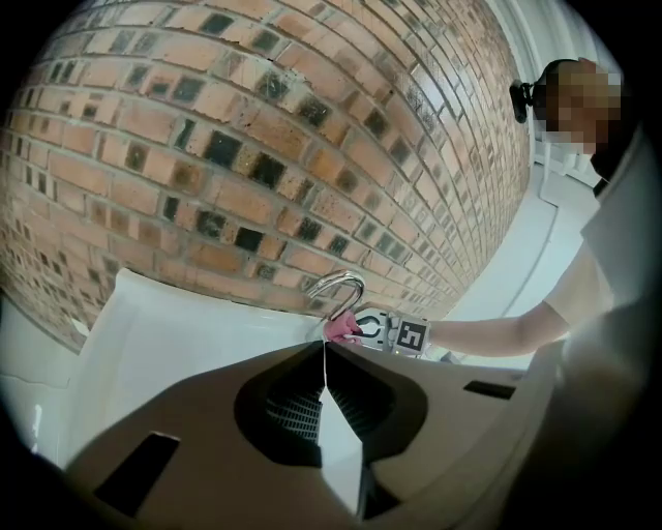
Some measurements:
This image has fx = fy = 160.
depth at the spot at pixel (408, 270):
52 centimeters
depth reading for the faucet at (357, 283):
32 centimeters
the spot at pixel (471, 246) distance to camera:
65 centimeters
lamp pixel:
not found
